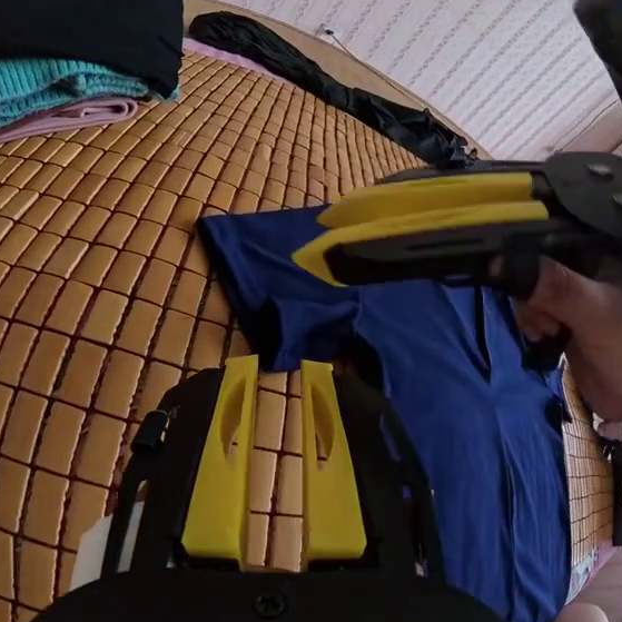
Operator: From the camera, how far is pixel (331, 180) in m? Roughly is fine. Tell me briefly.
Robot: The estimated depth of pixel (331, 180) from the camera is 0.41 metres.
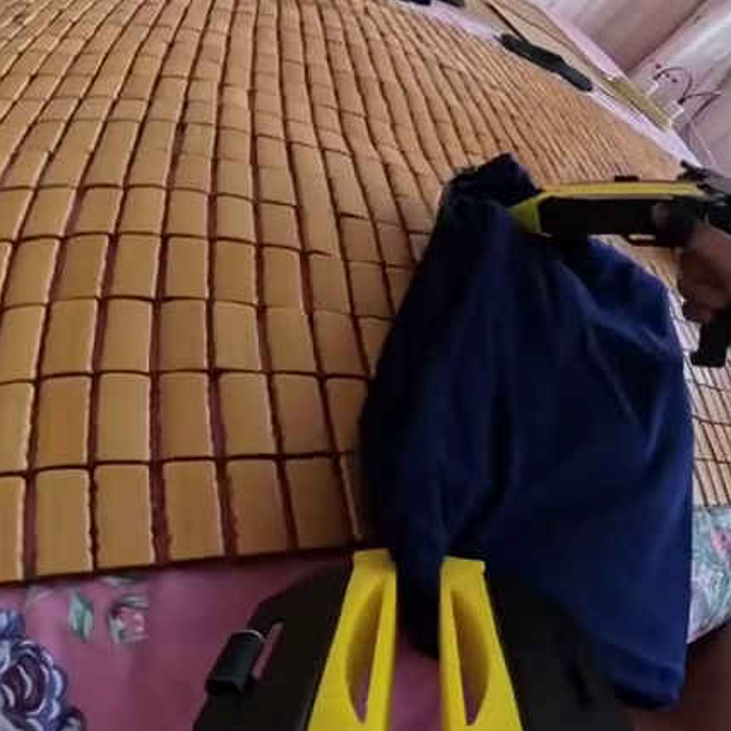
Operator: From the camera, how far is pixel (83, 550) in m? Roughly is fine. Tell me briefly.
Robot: The estimated depth of pixel (83, 550) from the camera is 0.15 metres.
